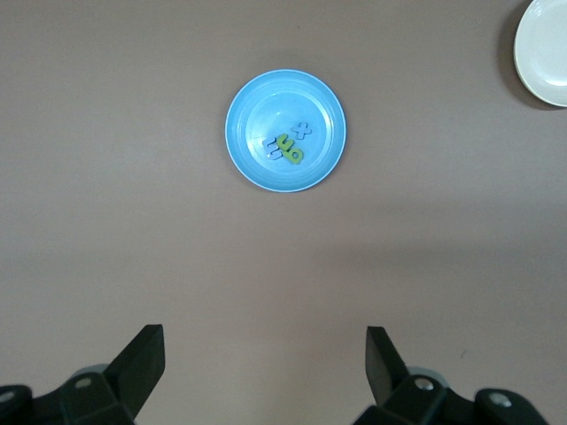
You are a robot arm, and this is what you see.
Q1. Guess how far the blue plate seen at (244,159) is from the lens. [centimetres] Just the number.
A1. 58.3

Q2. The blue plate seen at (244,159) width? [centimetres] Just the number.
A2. 19.9

